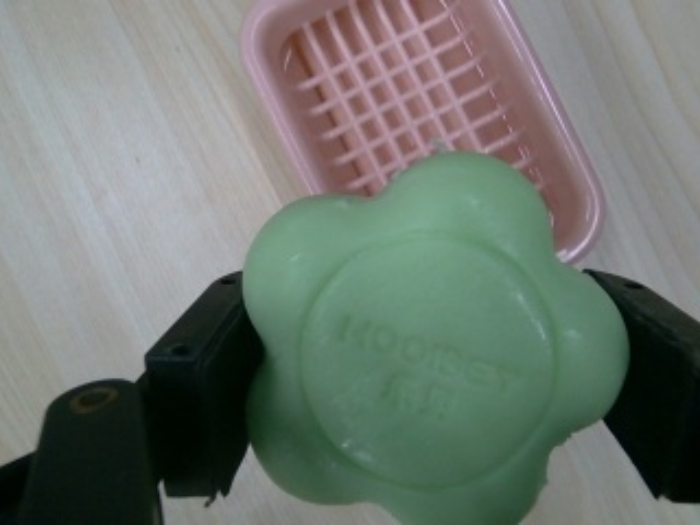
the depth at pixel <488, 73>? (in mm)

Roughly 162 mm.

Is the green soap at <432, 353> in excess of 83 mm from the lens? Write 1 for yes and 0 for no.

0

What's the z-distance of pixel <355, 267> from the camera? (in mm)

Roughly 64 mm.

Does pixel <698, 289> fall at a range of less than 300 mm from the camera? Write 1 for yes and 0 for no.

1

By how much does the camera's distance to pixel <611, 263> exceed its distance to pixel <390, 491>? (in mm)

Roughly 110 mm.

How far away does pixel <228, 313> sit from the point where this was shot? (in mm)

Roughly 74 mm.

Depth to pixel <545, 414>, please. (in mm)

Roughly 62 mm.

